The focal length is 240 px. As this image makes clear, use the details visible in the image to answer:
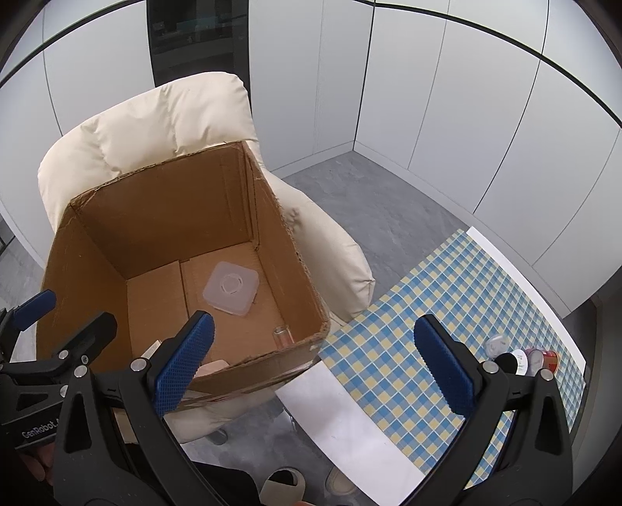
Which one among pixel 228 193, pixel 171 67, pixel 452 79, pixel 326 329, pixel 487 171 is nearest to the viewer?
pixel 326 329

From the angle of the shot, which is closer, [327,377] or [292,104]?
[327,377]

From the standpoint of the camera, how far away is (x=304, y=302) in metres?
0.221

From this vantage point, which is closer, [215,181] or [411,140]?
[215,181]

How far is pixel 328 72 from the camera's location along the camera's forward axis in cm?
96.7

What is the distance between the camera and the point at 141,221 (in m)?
0.298

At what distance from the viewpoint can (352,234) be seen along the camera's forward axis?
1045mm

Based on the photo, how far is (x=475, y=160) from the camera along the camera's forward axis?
921 mm

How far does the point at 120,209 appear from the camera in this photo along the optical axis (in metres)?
0.264

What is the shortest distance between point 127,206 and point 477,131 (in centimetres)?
127.2

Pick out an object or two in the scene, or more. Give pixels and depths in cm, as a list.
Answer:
- bench (342, 428): 23.1 cm
- grey floor (389, 202): 119.7 cm
- cream padded armchair (156, 117): 35.3 cm

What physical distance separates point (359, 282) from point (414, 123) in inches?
44.88

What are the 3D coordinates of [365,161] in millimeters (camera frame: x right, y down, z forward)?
(339, -533, 1447)

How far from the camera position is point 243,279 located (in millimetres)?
369

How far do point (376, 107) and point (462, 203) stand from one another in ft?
2.410

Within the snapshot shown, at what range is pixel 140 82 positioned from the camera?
1.571 ft

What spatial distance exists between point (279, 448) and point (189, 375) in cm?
69.2

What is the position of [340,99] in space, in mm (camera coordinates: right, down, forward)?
(156, -801, 1150)
